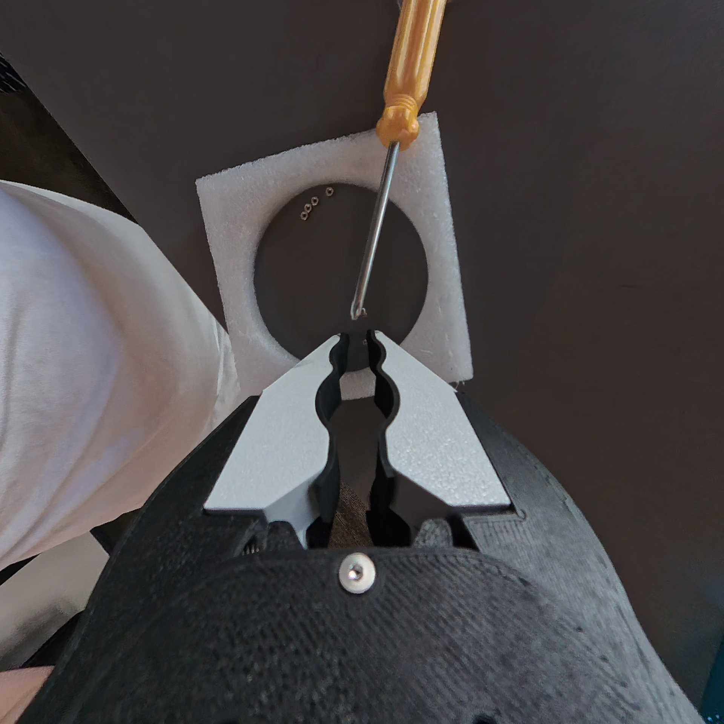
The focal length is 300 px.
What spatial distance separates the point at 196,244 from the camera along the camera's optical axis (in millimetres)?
172

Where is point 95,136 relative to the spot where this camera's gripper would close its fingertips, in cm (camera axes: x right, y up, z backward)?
(-15.1, 11.6, -2.0)

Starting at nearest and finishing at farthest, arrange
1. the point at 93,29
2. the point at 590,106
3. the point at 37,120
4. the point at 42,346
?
the point at 590,106 → the point at 93,29 → the point at 42,346 → the point at 37,120

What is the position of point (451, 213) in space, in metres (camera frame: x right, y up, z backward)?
(0.043, 0.071, -0.145)

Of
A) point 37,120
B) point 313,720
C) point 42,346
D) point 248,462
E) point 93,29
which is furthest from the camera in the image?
point 37,120

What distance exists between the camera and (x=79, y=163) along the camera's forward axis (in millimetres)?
1387

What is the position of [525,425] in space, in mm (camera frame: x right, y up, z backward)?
(83, -32, -154)

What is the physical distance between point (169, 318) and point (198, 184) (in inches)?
6.45

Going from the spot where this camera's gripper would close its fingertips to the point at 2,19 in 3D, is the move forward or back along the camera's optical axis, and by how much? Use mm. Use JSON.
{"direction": "forward", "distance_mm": 19}

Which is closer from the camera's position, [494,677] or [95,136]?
[494,677]

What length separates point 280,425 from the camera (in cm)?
8.4

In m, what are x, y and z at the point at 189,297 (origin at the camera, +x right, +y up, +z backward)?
(-0.169, 0.063, -0.297)

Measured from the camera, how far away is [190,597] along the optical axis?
4.7 cm

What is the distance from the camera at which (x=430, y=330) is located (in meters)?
0.14

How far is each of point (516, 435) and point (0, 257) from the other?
323mm

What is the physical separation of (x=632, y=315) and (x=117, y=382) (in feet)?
1.08

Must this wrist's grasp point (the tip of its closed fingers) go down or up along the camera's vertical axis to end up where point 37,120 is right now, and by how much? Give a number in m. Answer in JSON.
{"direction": "up", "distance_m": 1.094}

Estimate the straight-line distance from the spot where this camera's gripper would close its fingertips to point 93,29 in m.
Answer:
0.22

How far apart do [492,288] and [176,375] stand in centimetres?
27.3

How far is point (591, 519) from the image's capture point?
0.15 metres

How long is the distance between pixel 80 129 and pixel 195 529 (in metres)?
0.24

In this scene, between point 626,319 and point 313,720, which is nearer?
point 313,720

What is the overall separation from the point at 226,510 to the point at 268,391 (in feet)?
0.13

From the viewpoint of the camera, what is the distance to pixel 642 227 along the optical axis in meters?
0.13

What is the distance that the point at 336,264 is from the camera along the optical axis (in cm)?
15.9

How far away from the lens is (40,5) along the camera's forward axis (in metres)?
0.17

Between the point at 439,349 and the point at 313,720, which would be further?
the point at 439,349
